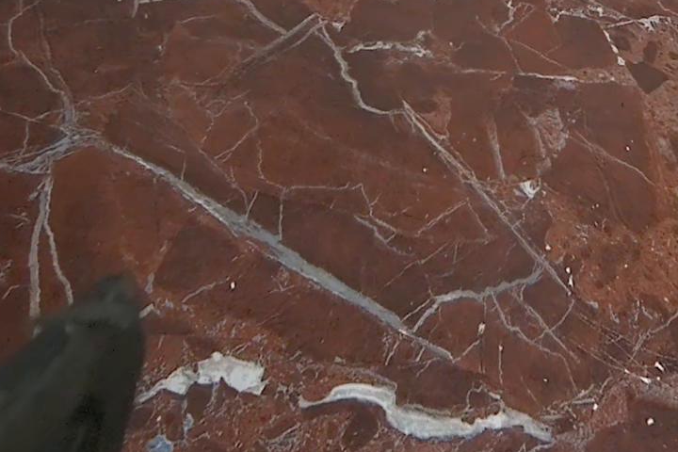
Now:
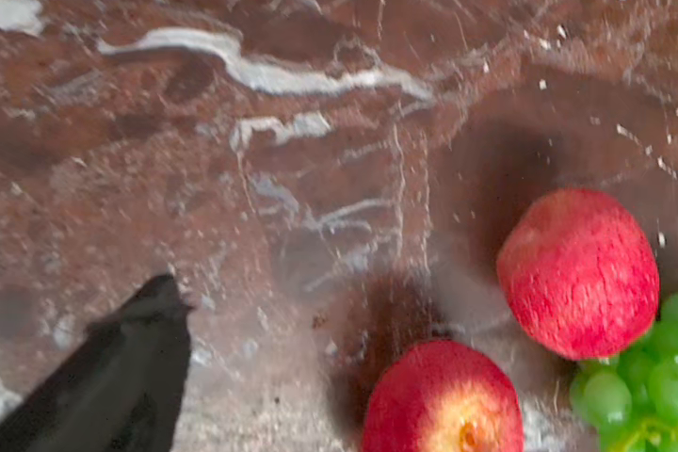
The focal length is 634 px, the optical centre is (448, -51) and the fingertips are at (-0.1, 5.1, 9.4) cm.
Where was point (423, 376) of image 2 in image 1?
out of view
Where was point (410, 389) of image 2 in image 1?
out of view
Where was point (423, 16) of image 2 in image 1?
[534, 360]
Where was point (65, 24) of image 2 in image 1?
[278, 384]
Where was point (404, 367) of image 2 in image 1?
out of view
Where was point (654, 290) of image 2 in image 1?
out of view
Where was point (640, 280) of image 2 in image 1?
out of view
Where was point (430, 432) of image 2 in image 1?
out of view
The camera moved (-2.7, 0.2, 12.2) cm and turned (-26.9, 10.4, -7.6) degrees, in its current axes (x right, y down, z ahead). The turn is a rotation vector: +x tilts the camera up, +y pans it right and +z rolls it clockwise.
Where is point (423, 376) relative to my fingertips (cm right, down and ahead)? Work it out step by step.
Match in image 1: out of view, so can't triangulate
Depth by eye ≈ 21.3 cm
Right of the camera ≈ -0.8 cm
Down from the camera ≈ 13.4 cm
From the fingertips = (right, down, depth) − fingertips = (-0.8, 13.4, 21.3) − (-0.1, 5.1, 9.4) = (-0.7, 8.3, 11.9) cm
If I closed now, would that point be between the fingertips? no
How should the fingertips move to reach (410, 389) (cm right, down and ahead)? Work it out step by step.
Match in image 1: out of view, so can't triangulate
Depth by eye ≈ 21.1 cm
Right of the camera ≈ -1.3 cm
Down from the camera ≈ 13.7 cm
From the fingertips = (right, down, depth) − fingertips = (-1.3, 13.7, 21.1) − (-0.1, 5.1, 9.4) = (-1.2, 8.6, 11.7) cm
If I closed now, would that point be between the fingertips? no
